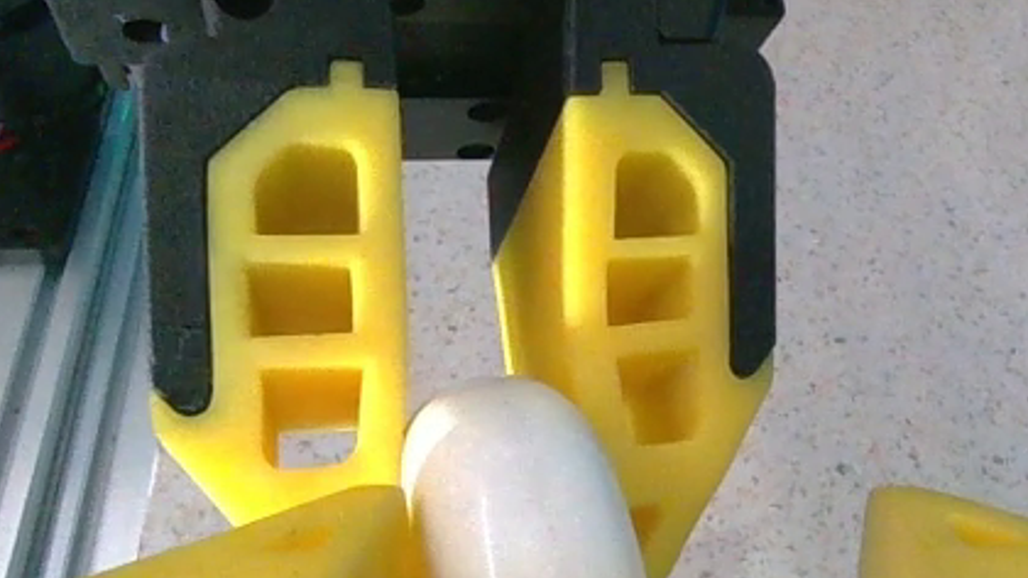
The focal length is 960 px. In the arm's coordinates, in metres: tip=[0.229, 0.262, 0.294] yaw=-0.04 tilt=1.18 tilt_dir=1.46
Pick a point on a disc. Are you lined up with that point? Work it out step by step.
Disc: pixel (529, 564)
Spot straight below the gripper: (639, 535)
Error right in the picture ≈ -0.012 m
Error up in the picture ≈ -0.006 m
Picture right, in the arm's axes = (cos(yaw), sin(yaw)) = (cos(-0.04), sin(-0.04)) = (0.999, -0.040)
Picture up, in the arm's axes = (-sin(yaw), cos(yaw)) = (0.040, 0.999)
Move = error right × picture right + error up × picture up = -0.012 × (0.999, -0.040) + (-0.006) × (0.040, 0.999) = (-0.012, -0.006) m
Goal = tip + move = (0.229, 0.262) + (-0.012, -0.006) = (0.217, 0.256) m
Distance to move = √((-0.012)² + (-0.006)²) = 0.013 m
Lined up (within 0.02 m)? 0.013 < 0.02, so yes
